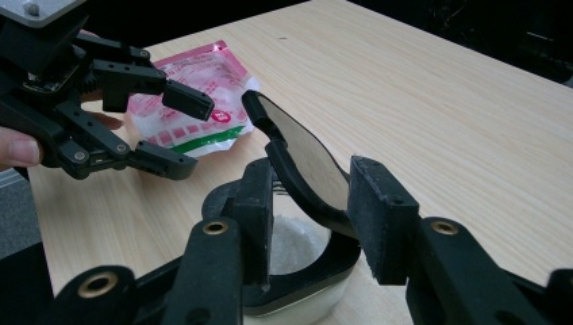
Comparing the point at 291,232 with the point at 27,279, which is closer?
the point at 291,232

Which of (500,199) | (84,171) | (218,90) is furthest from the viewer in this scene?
(218,90)

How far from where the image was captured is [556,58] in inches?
59.85

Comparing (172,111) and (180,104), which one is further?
(172,111)

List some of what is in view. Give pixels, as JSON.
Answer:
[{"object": "black-rimmed hinged lid", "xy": [297, 159]}]

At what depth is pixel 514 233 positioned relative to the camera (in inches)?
9.57

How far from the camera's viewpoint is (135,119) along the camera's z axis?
0.31 meters

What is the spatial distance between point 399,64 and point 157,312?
0.46 meters

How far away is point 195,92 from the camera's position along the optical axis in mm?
238

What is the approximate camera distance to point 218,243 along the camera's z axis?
0.211 ft

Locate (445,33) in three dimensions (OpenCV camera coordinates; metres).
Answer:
(0.908, -0.735, 1.663)

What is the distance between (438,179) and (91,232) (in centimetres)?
31.6

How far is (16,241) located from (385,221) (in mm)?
1231

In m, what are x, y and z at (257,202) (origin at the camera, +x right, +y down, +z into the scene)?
(-0.007, 0.010, 0.074)

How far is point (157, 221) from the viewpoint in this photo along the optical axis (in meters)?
0.25

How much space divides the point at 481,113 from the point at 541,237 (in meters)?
0.17

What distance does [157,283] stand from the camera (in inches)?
2.52

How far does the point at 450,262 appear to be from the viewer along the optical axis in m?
0.06
